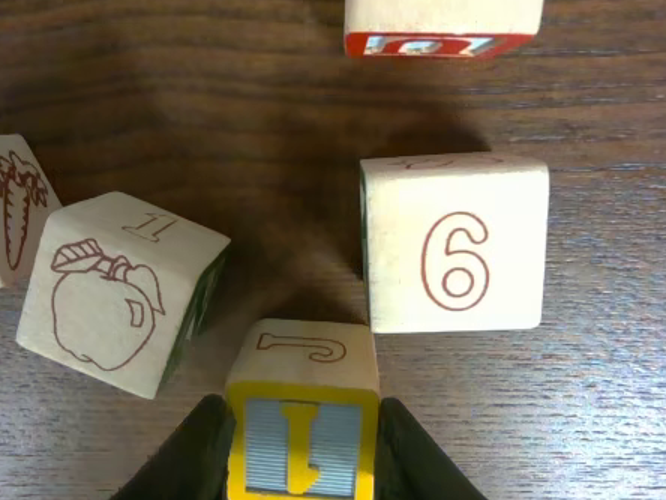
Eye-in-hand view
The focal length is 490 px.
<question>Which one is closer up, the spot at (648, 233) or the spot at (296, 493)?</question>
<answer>the spot at (296, 493)</answer>
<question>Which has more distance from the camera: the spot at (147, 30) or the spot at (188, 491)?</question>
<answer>the spot at (147, 30)</answer>
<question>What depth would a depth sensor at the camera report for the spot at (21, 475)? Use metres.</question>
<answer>~0.135 m</answer>
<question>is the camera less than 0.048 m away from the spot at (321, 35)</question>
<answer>no</answer>
